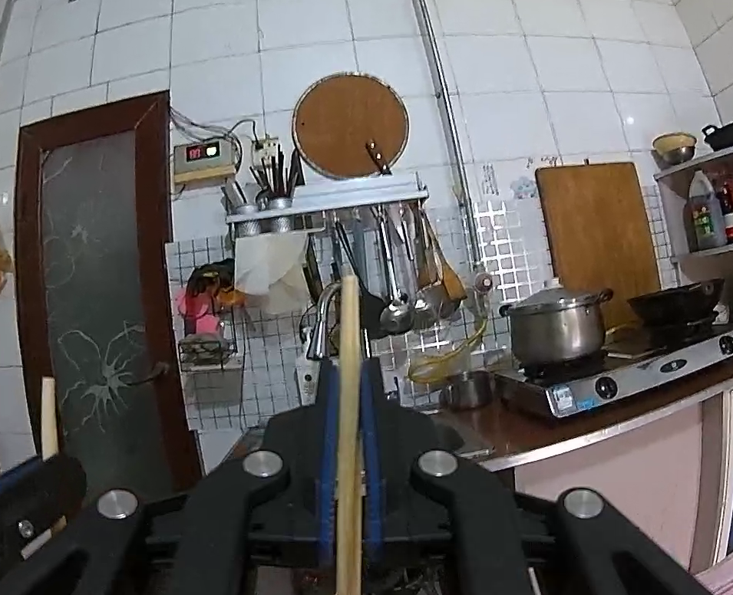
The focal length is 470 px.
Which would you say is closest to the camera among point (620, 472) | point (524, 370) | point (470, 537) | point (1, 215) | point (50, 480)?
point (470, 537)

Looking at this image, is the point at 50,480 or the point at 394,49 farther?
the point at 394,49

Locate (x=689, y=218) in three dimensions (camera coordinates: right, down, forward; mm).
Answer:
(1214, -258, 1451)

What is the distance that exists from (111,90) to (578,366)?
5.690 feet

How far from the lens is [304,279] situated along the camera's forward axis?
4.309 ft

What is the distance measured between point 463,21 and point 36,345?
76.98 inches

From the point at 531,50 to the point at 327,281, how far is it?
115.4cm

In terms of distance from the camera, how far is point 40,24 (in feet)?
4.575

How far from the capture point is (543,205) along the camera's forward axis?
1480 millimetres

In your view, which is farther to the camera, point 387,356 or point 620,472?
point 387,356

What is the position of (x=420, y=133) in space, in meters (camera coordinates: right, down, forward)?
(0.179, -0.531, 1.470)

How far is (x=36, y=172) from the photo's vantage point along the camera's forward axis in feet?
4.557

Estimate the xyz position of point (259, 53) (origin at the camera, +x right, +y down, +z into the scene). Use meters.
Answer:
(-0.370, -0.841, 1.449)

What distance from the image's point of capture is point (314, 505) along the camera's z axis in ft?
0.245

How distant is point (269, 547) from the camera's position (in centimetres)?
6.9

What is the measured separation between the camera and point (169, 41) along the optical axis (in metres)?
1.431

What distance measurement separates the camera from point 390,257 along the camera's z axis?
4.490ft

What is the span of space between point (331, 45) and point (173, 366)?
1.201 meters

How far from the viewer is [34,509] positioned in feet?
0.336

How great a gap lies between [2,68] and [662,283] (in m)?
2.784

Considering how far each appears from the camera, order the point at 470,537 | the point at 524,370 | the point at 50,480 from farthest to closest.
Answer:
1. the point at 524,370
2. the point at 50,480
3. the point at 470,537

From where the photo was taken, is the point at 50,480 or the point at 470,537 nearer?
the point at 470,537

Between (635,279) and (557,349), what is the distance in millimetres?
670
